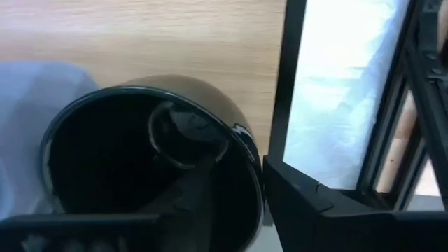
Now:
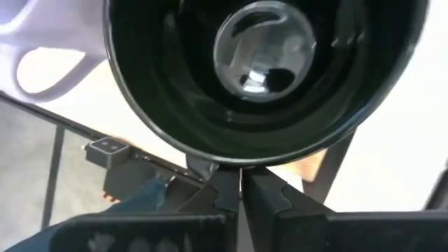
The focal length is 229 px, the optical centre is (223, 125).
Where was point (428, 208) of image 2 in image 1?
[368, 153]
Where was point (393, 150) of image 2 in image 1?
[334, 118]
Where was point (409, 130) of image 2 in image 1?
[344, 99]
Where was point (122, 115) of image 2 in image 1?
hidden
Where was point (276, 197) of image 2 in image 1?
on the gripper
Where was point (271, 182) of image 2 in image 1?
on the gripper
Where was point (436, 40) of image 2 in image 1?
[348, 18]
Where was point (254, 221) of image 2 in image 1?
on the gripper
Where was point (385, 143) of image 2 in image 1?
[327, 114]
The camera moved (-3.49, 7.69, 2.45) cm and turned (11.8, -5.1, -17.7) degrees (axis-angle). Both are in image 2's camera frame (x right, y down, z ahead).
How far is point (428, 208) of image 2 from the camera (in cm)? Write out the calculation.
In image 1: (368, 153)
Lens distortion: small
With the camera's turn undone = (368, 153) rotated by (-11.8, 5.1, 17.7) degrees = (384, 259)
Parallax in y = 259 − 208 = 51 px
Pixels from centre = 259 − 125 = 134 px
Depth = (focal length × move down − pixels from centre × move ahead) / parallax = (229 × 7.69 − 134 × 2.45) / 51 = (1761.01 − 328.3) / 51 = 1432.71 / 51 = 28.1 cm
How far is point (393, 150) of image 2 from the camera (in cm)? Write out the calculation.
In image 1: (334, 118)
Lens distortion: small
With the camera's turn undone = (334, 118) rotated by (-11.8, 5.1, 17.7) degrees = (353, 206)
Parallax in y = 206 − 150 = 56 px
Pixels from centre = 206 − 125 = 81 px
Depth = (focal length × move down − pixels from centre × move ahead) / parallax = (229 × 7.69 − 81 × 2.45) / 56 = (1761.01 − 198.45) / 56 = 1562.56 / 56 = 27.9 cm
